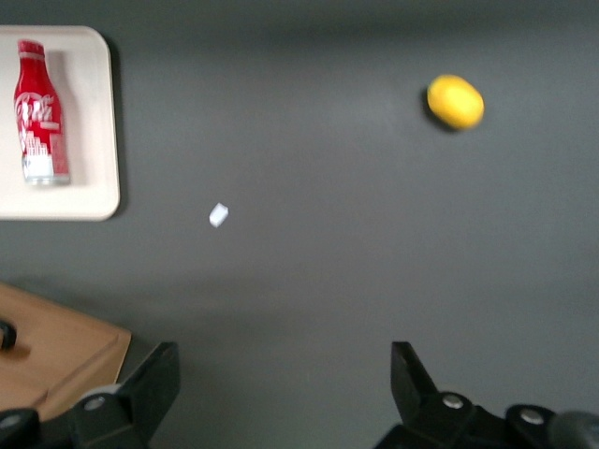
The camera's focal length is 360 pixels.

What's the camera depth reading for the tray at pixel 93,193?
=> 53.6cm
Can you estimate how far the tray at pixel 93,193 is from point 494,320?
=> 65.1cm
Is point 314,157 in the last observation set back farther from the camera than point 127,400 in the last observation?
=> yes
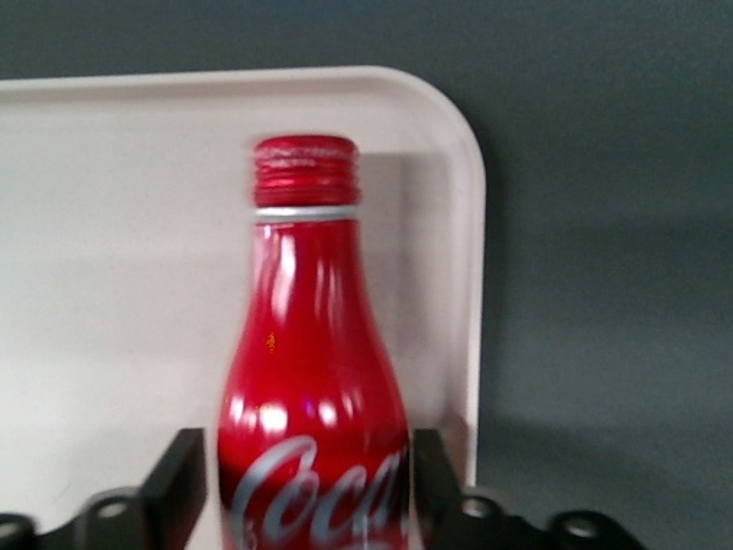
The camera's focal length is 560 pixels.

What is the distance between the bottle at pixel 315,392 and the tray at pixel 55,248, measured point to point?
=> 12.3cm
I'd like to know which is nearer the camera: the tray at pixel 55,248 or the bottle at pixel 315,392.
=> the bottle
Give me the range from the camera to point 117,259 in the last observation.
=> 18.7cm
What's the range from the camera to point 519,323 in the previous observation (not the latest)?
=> 57.0cm
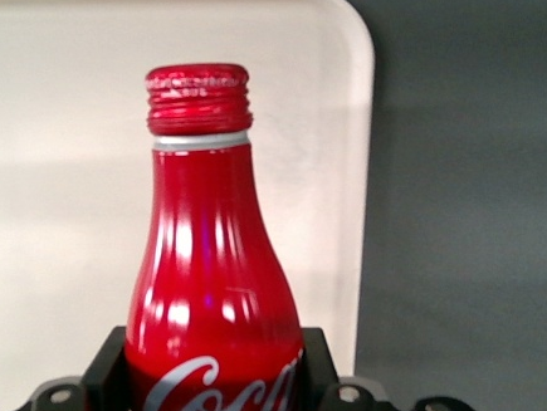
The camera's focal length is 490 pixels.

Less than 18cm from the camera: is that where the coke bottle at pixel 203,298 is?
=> yes
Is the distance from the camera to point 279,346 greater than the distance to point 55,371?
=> no
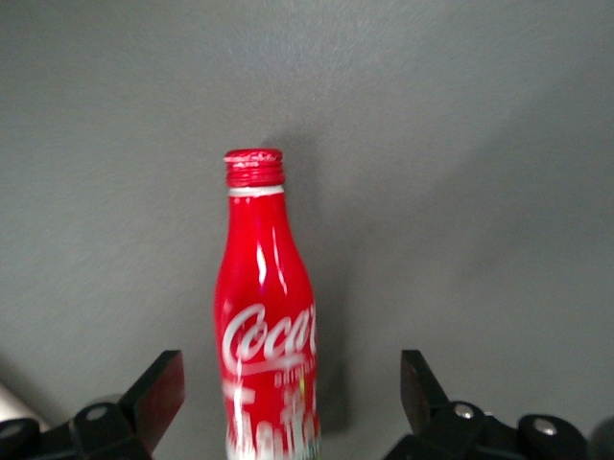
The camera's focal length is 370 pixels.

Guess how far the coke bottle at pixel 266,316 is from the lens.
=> 16.1cm
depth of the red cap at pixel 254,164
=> 16.4cm
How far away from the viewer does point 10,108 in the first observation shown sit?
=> 52.2cm
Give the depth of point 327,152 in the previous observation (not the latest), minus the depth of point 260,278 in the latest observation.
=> 8.1cm
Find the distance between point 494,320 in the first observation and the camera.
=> 56.9cm
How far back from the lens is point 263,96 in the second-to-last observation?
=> 24.2cm
